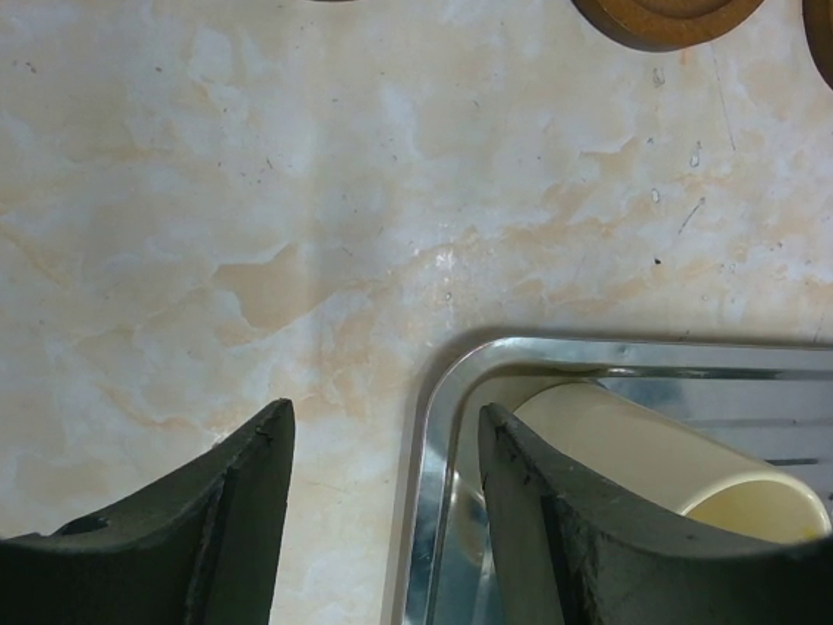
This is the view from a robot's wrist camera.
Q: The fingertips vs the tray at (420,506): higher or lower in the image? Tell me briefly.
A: The fingertips are higher in the image.
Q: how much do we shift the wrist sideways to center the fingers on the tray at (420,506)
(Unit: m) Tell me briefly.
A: 0.014 m right or so.
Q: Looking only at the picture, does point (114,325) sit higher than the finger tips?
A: Yes.
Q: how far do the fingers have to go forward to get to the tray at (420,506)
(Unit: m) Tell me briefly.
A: About 0.022 m, forward only.
